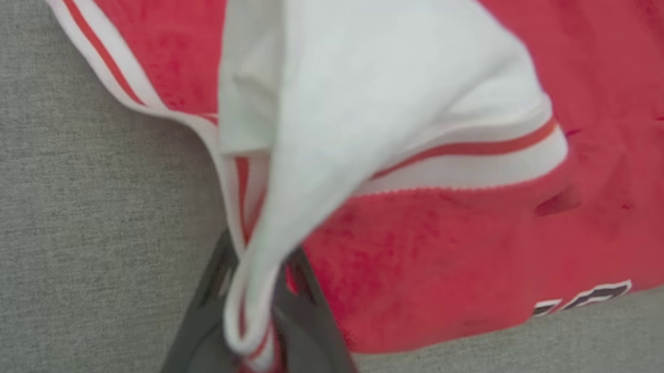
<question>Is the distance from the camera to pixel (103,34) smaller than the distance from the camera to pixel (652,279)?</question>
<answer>yes</answer>
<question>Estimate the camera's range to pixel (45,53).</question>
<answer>13.9 centimeters</answer>
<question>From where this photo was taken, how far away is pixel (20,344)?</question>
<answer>11.9 centimeters</answer>
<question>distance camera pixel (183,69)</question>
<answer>15.1 centimeters</answer>
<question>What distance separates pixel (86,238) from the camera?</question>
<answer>13.3 centimeters</answer>
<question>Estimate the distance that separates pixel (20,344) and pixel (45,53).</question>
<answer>9.8 centimeters</answer>
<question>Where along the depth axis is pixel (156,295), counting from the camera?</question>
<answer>13.9 centimeters</answer>
